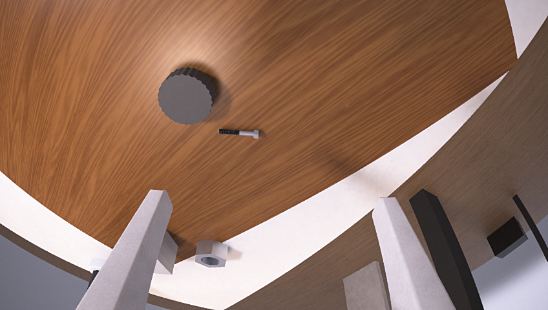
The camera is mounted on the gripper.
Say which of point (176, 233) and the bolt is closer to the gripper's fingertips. The bolt.
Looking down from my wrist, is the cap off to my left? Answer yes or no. Yes.
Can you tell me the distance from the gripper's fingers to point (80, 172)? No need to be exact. 24 cm.
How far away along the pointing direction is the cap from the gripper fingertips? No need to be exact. 8 cm.
